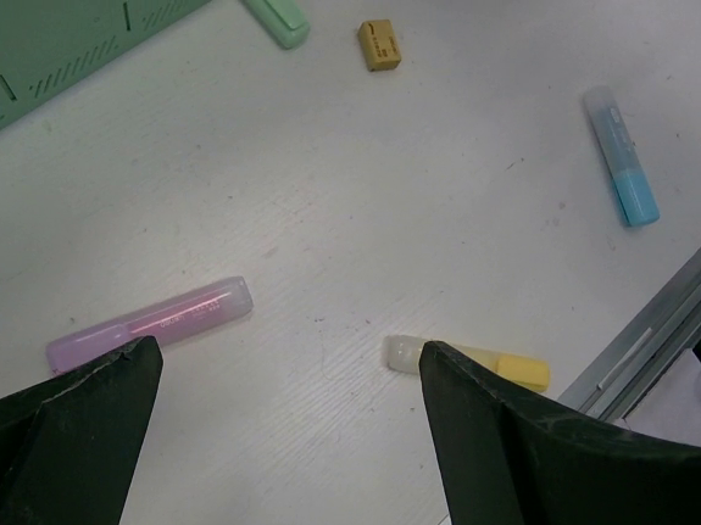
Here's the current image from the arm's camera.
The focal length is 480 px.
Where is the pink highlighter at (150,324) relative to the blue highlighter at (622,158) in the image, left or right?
Left.
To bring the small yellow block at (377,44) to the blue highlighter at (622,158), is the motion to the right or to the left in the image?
Right.
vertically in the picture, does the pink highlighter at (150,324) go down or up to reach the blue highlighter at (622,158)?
Up.
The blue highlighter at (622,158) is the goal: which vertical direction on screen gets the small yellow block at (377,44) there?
Down.
